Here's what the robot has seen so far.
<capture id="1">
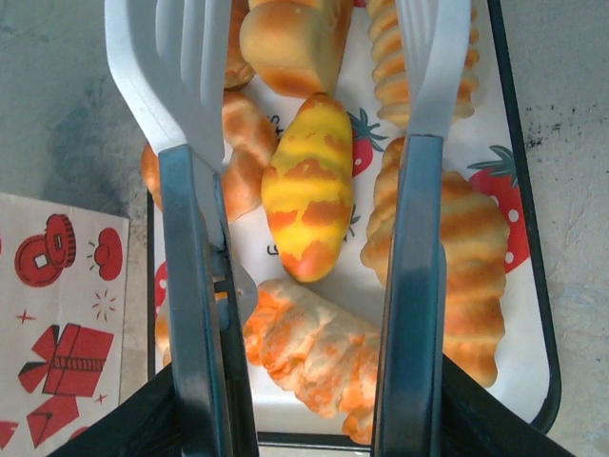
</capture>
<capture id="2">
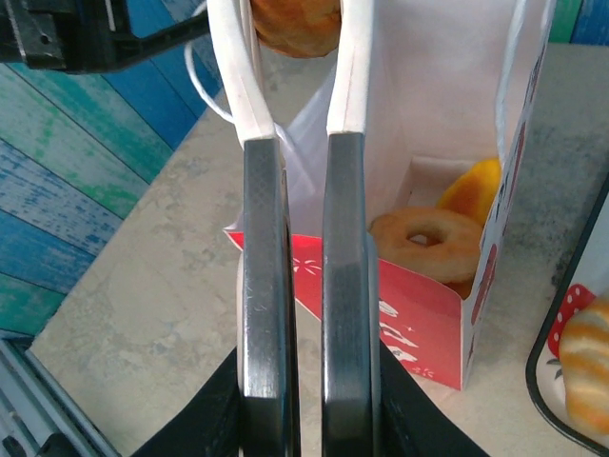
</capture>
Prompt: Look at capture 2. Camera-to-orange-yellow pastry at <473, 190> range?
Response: Roughly 0.358 m

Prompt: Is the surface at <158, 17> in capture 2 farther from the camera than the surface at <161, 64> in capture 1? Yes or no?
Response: Yes

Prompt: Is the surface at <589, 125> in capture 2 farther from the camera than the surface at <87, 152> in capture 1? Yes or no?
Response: Yes

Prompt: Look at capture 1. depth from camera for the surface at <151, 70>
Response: Roughly 0.070 m

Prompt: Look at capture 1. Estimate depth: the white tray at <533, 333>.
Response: Roughly 0.214 m

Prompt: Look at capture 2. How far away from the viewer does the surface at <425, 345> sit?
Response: Roughly 0.232 m

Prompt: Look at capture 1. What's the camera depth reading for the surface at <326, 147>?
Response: Roughly 0.238 m

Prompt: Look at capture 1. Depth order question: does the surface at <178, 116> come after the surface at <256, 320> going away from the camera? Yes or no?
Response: No

